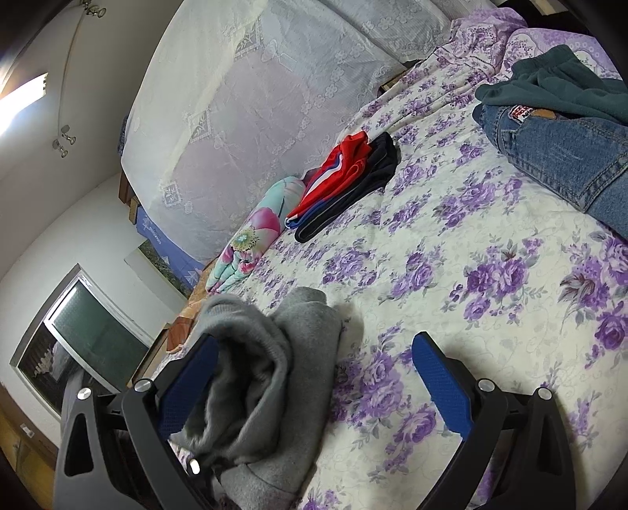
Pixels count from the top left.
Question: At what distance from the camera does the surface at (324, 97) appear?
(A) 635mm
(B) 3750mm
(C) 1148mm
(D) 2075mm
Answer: A

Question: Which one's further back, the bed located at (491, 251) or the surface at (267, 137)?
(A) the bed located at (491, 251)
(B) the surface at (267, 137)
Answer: B

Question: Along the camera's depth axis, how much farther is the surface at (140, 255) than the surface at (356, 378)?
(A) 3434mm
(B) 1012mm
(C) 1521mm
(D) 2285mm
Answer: C

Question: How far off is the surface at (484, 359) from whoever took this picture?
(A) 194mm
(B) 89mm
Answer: B

